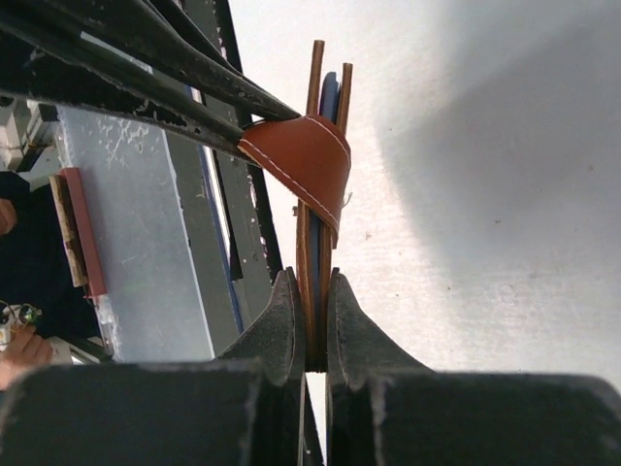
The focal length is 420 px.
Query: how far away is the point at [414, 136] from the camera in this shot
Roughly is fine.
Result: About 20 cm.
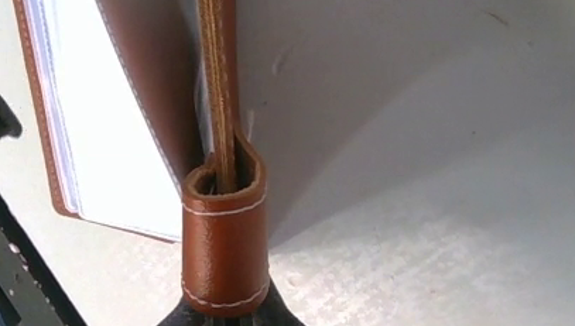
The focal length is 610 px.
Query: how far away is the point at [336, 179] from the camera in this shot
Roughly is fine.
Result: About 17 cm.
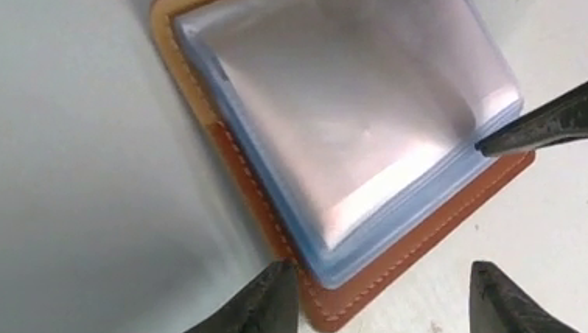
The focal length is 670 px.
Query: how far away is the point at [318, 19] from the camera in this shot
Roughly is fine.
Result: About 18 cm.
